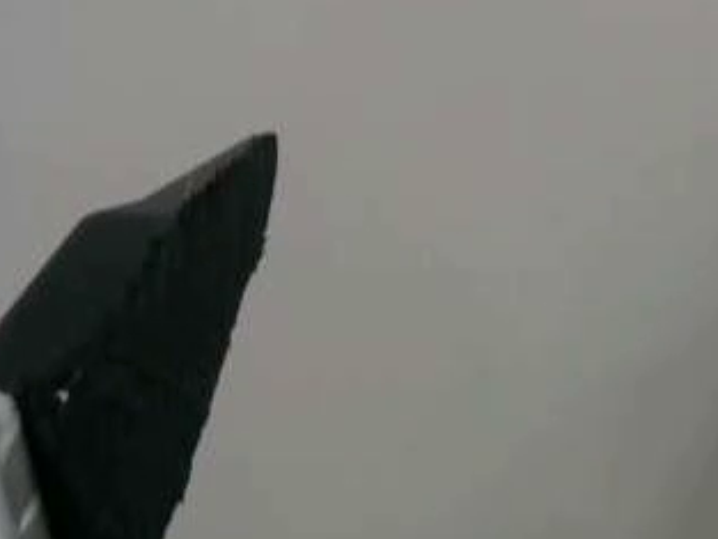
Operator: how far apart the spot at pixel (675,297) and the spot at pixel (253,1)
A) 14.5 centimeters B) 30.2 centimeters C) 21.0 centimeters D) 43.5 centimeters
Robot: B
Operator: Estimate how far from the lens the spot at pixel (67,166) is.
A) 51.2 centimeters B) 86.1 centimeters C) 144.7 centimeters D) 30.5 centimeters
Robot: A
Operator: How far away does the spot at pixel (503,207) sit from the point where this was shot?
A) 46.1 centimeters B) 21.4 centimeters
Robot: A
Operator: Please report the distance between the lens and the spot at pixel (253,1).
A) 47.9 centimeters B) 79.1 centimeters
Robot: A
